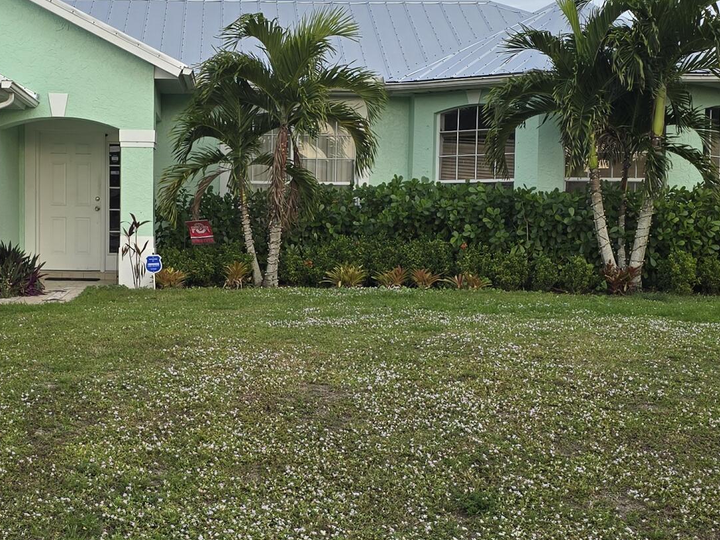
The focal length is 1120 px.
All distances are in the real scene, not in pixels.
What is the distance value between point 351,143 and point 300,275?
295cm

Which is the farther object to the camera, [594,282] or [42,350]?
[594,282]

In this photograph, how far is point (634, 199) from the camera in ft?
49.5

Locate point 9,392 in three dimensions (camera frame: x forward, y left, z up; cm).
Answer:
(664, 213, -74)

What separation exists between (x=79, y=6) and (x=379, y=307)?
10.5 m

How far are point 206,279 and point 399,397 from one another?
8.23m

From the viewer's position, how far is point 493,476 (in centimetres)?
550

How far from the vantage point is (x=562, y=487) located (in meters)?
5.36

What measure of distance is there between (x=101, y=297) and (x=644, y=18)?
23.3 feet

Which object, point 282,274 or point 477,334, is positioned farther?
point 282,274

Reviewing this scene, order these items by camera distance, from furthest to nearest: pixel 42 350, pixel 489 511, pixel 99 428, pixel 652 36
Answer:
1. pixel 652 36
2. pixel 42 350
3. pixel 99 428
4. pixel 489 511

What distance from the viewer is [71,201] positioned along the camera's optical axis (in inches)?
633

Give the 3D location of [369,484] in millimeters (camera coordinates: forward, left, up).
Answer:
(5320, -36, -1011)

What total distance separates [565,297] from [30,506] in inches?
370

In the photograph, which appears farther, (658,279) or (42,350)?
(658,279)

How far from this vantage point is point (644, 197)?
1457 cm

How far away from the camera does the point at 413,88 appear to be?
55.1ft

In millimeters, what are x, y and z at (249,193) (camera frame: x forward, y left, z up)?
(14840, 1483, 1012)

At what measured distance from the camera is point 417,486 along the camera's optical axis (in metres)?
5.32

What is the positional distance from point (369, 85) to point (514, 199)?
2.60 m

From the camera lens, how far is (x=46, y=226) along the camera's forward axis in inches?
633

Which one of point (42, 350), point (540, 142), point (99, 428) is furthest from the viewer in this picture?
point (540, 142)

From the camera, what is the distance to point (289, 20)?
1932 cm
